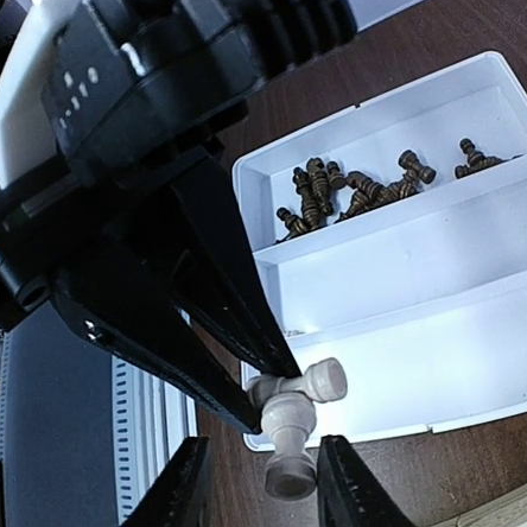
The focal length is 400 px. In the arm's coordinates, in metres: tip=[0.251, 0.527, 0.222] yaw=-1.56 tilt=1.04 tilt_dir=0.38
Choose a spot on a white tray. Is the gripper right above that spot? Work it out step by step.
White tray: pixel (467, 305)
Going straight down, the gripper lands at: (274, 455)
Gap right in the picture ≈ 0.047 m
Gap up in the picture ≈ 0.088 m
Picture right, in the arm's axes = (cos(yaw), sin(yaw)) = (cos(-1.56), sin(-1.56)) = (0.011, -1.000)
Picture up, in the arm's axes = (-sin(yaw), cos(yaw)) = (1.000, 0.011)
Move = gap right * picture right + gap up * picture up = 0.047 * (0.011, -1.000) + 0.088 * (1.000, 0.011) = (0.089, -0.046) m
New position = tip + move = (0.251, 0.527) + (0.089, -0.046) = (0.340, 0.481) m
Distance to move = sqrt(0.089^2 + (-0.046)^2) = 0.100 m
Lined up (within 0.02 m)? 0.100 >= 0.02, so no
